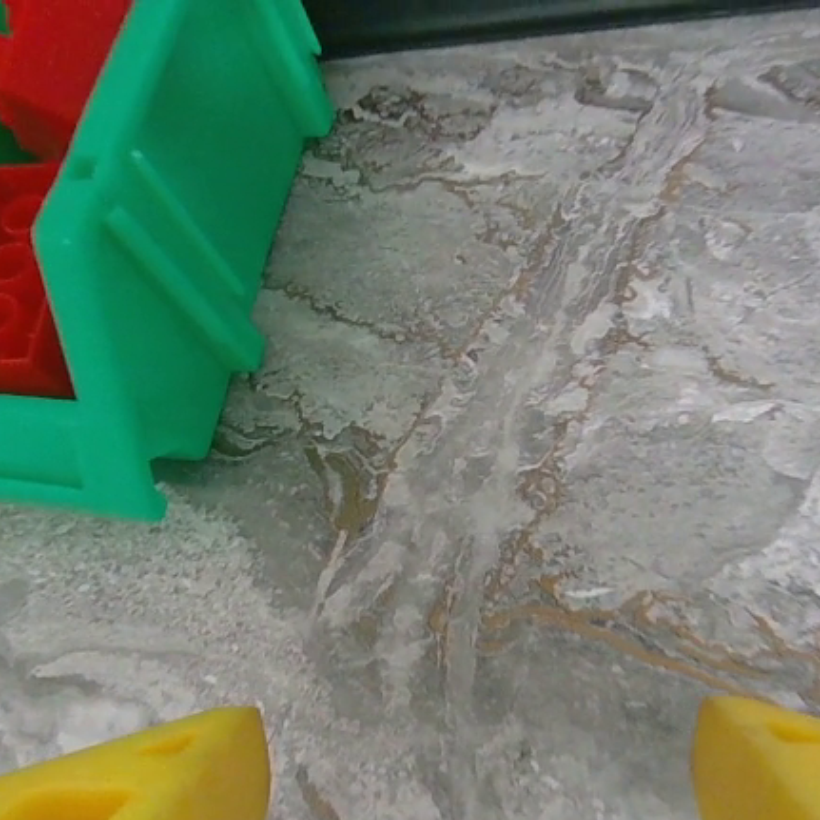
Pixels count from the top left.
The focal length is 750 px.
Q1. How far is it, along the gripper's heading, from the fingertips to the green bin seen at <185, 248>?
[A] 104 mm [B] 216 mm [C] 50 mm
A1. [A] 104 mm

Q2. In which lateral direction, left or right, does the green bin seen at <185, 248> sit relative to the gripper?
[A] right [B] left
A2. [B] left

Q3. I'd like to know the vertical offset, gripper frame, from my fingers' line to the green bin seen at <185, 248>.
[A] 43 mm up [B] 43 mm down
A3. [A] 43 mm up

